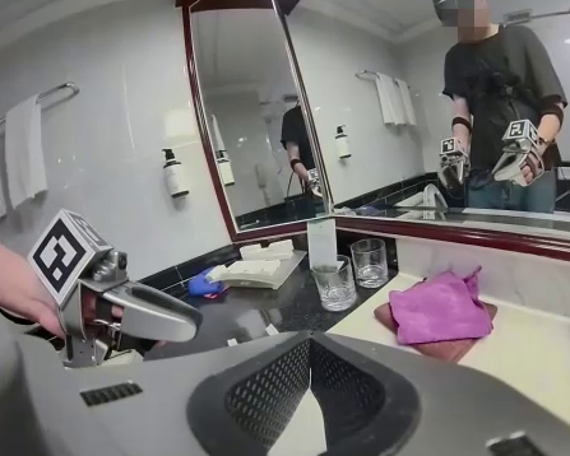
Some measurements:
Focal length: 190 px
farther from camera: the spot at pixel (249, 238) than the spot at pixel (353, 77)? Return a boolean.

False

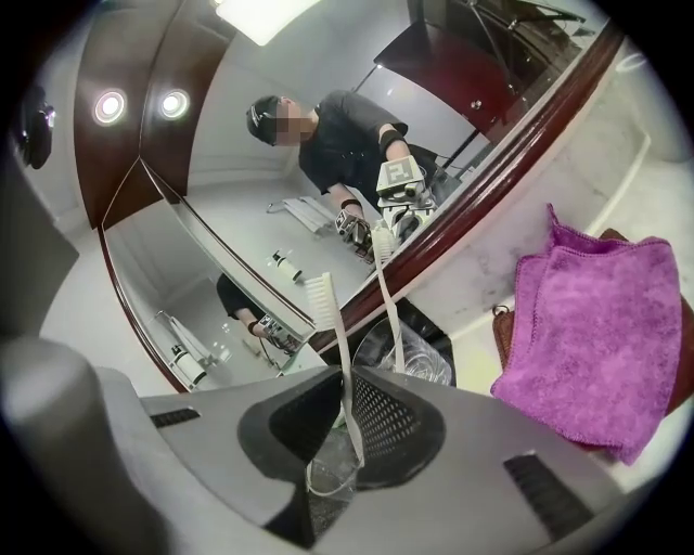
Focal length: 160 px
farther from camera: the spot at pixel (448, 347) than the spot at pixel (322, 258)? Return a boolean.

False

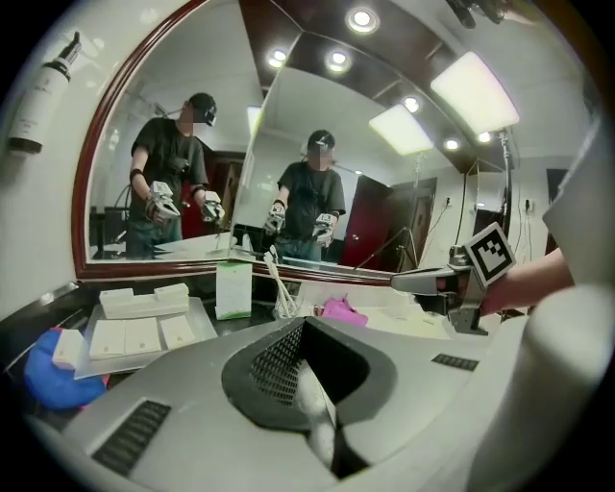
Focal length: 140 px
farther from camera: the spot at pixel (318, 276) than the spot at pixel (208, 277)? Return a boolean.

True

